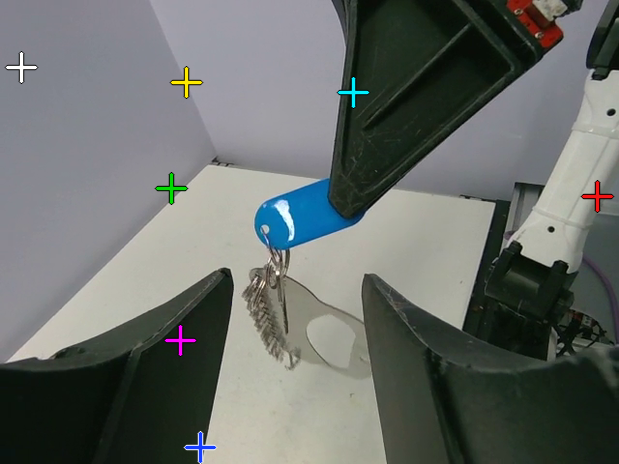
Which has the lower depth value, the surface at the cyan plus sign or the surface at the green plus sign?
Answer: The surface at the cyan plus sign
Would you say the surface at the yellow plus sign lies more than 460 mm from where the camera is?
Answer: Yes
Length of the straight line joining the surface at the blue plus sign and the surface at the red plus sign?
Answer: 425 mm
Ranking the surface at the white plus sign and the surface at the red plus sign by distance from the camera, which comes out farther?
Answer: The surface at the white plus sign
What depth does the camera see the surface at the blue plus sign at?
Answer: 112 mm
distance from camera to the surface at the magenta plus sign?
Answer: 94 mm
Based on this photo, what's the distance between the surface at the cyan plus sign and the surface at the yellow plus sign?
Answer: 880 mm
